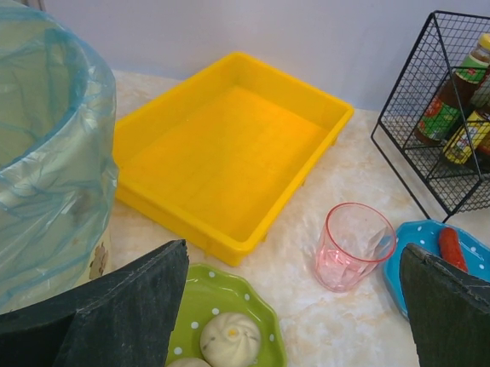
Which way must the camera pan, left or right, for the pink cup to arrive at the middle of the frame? Right.
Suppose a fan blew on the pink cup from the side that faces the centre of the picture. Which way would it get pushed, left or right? Right.
